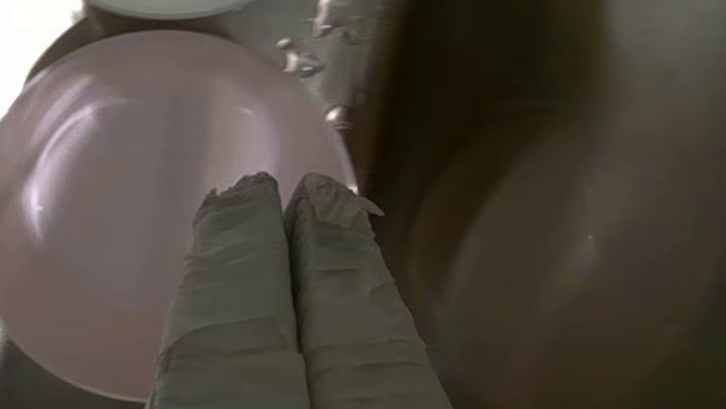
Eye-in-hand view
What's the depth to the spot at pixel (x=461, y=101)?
around 0.250 m
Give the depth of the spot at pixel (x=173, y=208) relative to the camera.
around 0.281 m
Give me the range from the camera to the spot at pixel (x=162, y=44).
around 0.255 m
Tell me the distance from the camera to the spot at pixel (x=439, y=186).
around 0.253 m
